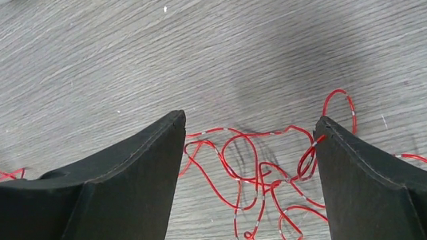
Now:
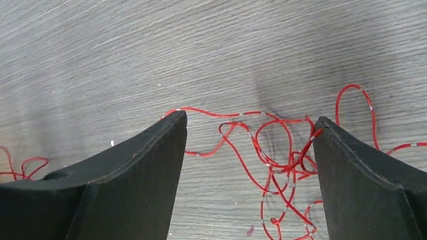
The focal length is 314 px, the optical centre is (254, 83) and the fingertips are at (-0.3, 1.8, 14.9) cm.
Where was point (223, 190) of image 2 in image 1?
[198, 209]
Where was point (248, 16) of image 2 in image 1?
[199, 33]
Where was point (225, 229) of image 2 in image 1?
out of view
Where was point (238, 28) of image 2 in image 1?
[190, 46]
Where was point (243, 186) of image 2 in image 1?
[216, 203]
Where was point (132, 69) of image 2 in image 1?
[88, 98]
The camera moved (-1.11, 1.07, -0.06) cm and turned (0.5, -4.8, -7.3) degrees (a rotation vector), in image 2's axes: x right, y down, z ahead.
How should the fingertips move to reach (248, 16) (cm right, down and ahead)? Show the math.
In image 1: (199, 33)
Lens distortion: small
Corrected for the turn = (199, 33) rotated by (-0.5, 4.8, 7.3) degrees = (232, 31)
Disparity in x = 232 - 248 = -16 px
Pixels from centre = 232 - 254 = -22 px
Depth = (focal length * move right - pixels from centre * move ahead) / disparity = (314 * (-1.11) - (-22) * (-0.06)) / (-16) = (-348.54 - 1.32) / (-16) = -349.86 / (-16) = 21.9 cm
Right of the camera = (x - centre x) * depth / focal length = (248 - 254) * 21.9 / 314 = -0.4 cm
Down from the camera = (y - centre y) * depth / focal length = (16 - 83) * 21.9 / 314 = -4.7 cm
Offset = (right, down, depth) - fingertips = (-0.4, -4.7, 21.9) - (-0.3, 1.8, 14.9) = (-0.1, -6.5, 7.0) cm
Between the fingers? no
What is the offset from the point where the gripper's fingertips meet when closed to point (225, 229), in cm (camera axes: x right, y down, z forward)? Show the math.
In image 1: out of view, so can't triangulate
Depth by eye: about 23.7 cm
Right of the camera = (x - centre x) * depth / focal length = (225 - 254) * 23.7 / 314 = -2.2 cm
Down from the camera = (y - centre y) * depth / focal length = (229 - 83) * 23.7 / 314 = 11.0 cm
Offset = (right, down, depth) - fingertips = (-2.2, 11.0, 23.7) - (-0.3, 1.8, 14.9) = (-1.9, 9.2, 8.8) cm
Between the fingers? no
